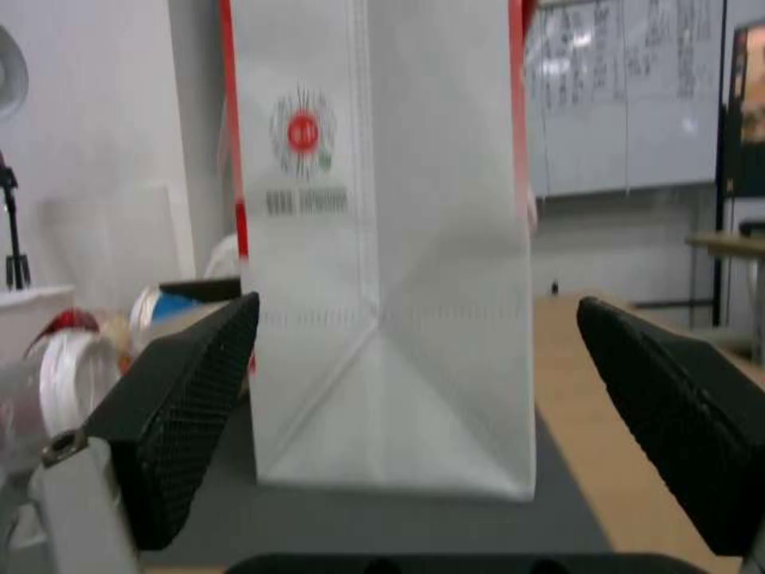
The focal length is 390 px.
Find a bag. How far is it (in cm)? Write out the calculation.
Location: (390, 263)
Edges: (240, 256), (530, 243)
Size in pixels = sqrt((530 - 240)^2 + (256 - 243)^2) = 290 px
Real size: about 18.4 cm
Depth = focal length * real size / size in pixels = 390 * 18.4 / 290 = 24.7 cm
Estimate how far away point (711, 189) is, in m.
2.401
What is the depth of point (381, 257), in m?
0.243
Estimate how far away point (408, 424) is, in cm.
24.9
